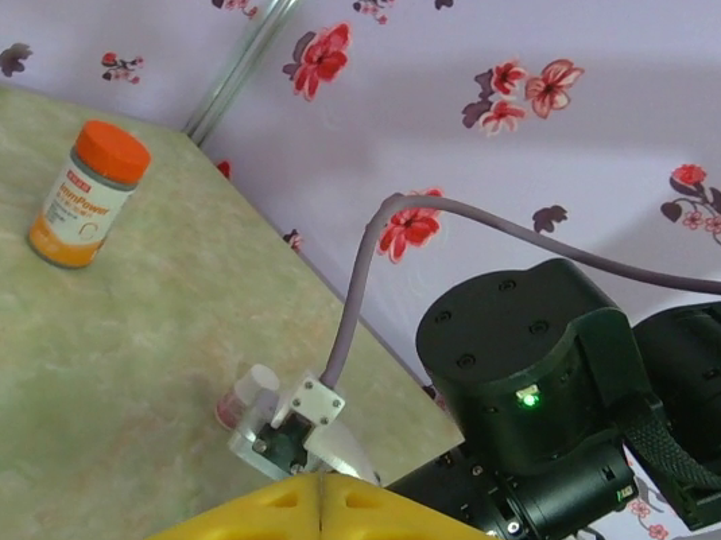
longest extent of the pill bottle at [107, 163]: 11.5 cm
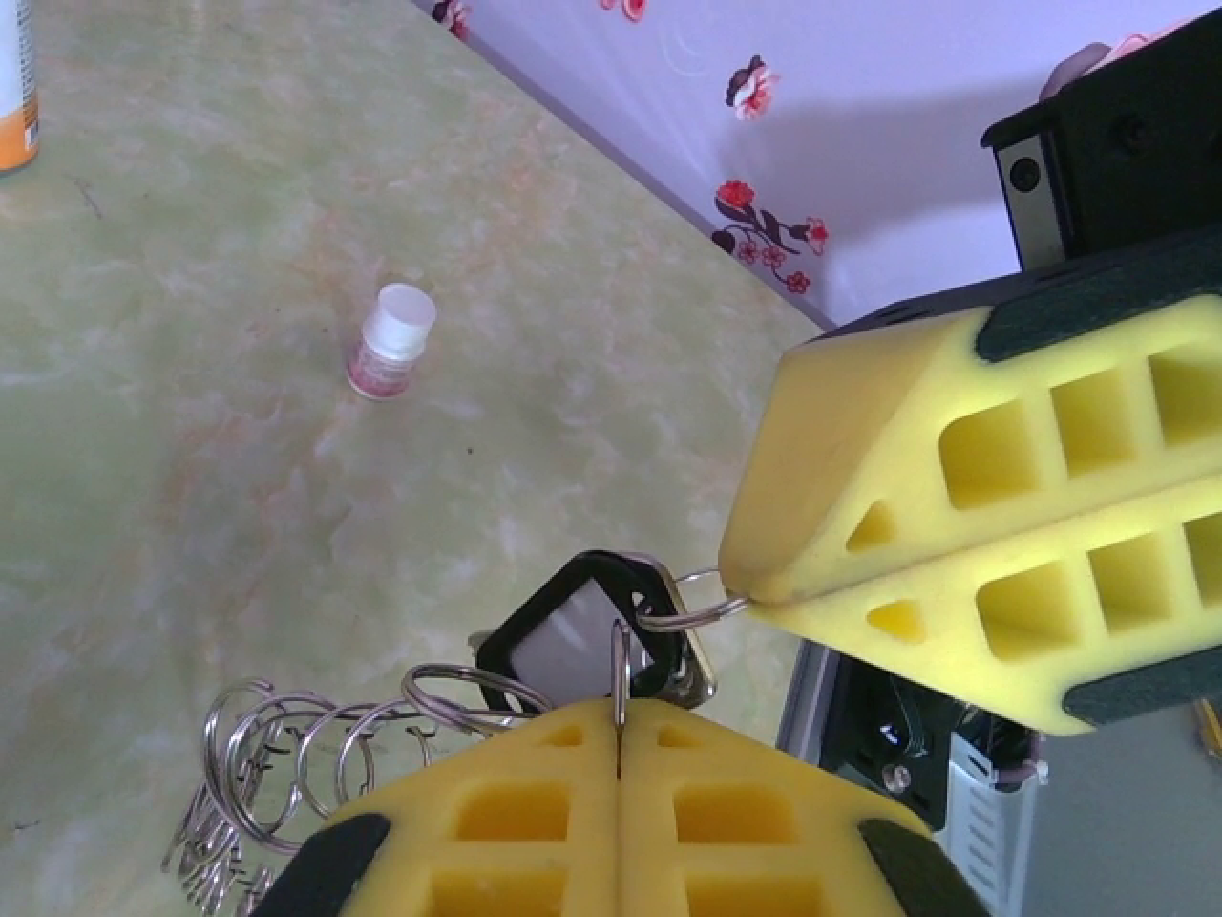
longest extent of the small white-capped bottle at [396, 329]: 5.6 cm
